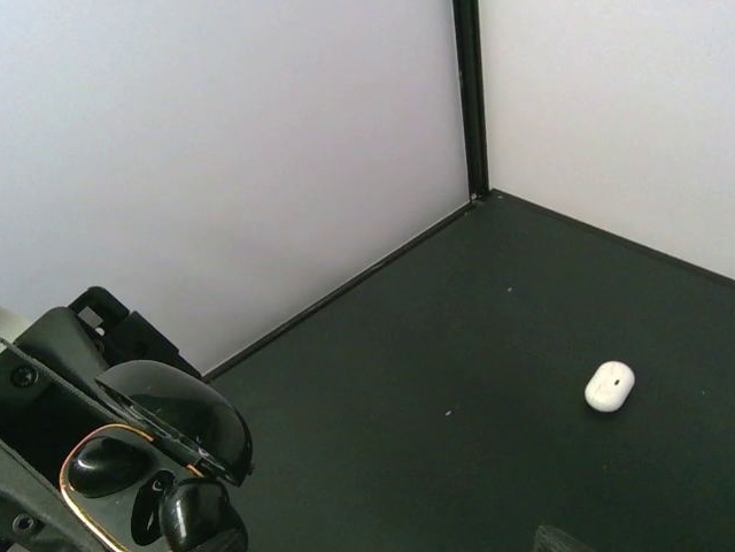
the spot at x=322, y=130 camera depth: 0.737m
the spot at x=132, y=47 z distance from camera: 0.550m
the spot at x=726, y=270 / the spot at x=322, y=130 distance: 0.601m
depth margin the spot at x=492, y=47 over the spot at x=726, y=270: 0.128m
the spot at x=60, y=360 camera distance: 0.165m
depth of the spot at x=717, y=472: 0.472m
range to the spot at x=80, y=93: 0.539m
